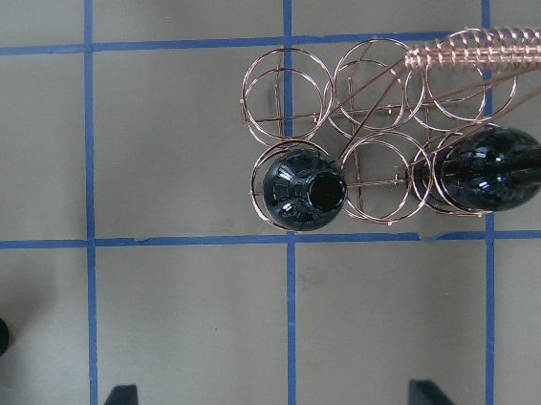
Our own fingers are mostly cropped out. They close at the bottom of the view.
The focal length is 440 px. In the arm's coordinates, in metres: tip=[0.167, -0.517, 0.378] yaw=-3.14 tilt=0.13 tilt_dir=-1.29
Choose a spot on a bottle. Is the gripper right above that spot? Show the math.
Bottle: at (304, 188)
Going straight down, the gripper lands at: (260, 287)
Gap right in the image ≈ 0.028 m
Gap up in the image ≈ 0.090 m
Image right, in the arm's axes = (cos(yaw), sin(yaw)) = (cos(-3.14), sin(-3.14)) = (-1.000, -0.002)
Image up, in the arm's axes = (-sin(yaw), cos(yaw)) = (0.002, -1.000)
Move = gap right × image right + gap up × image up = 0.028 × (-1.000, -0.002) + 0.090 × (0.002, -1.000) = (-0.028, -0.090) m
Goal = tip + move = (0.167, -0.517) + (-0.028, -0.090) = (0.139, -0.607) m
Length of the move = √((-0.028)² + (-0.090)²) = 0.094 m
Lined up (within 0.02 m)? 0.094 ≥ 0.02, so no
